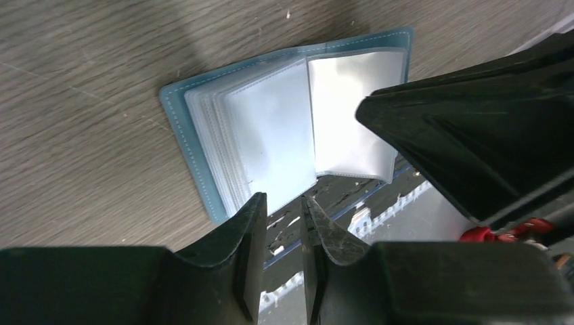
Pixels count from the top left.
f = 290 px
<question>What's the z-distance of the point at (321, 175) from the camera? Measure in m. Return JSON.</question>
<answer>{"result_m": 0.249}</answer>
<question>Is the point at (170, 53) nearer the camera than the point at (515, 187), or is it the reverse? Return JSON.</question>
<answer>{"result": "point at (515, 187)"}</answer>
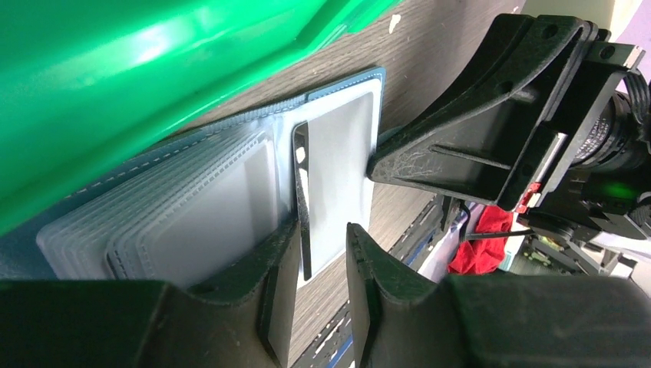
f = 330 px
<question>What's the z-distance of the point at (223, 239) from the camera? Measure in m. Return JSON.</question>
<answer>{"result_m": 0.111}</answer>
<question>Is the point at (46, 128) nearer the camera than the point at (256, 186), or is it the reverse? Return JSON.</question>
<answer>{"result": "point at (46, 128)"}</answer>
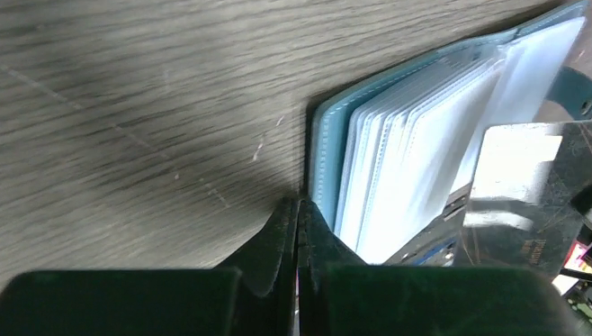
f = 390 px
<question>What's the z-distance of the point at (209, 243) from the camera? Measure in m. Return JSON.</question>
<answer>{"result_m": 0.136}</answer>
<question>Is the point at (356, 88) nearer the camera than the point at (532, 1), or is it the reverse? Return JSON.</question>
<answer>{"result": "point at (356, 88)"}</answer>
